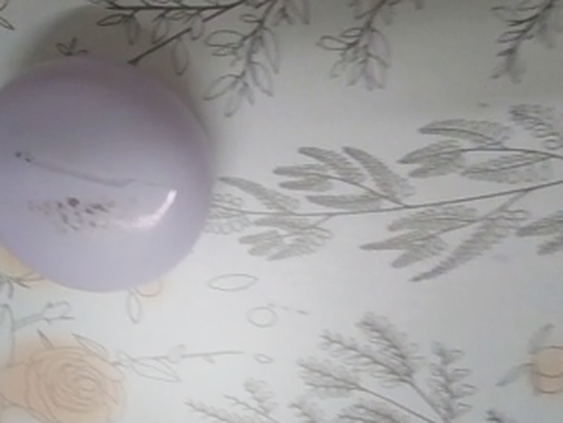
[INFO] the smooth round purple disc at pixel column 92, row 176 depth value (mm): 139
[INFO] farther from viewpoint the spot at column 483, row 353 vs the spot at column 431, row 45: spot at column 483, row 353
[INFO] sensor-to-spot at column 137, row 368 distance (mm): 182
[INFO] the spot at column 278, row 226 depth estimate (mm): 163
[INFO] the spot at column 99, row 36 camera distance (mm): 150
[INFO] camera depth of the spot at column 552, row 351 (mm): 168
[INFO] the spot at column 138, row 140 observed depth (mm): 137
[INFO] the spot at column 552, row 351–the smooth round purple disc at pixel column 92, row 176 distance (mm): 111
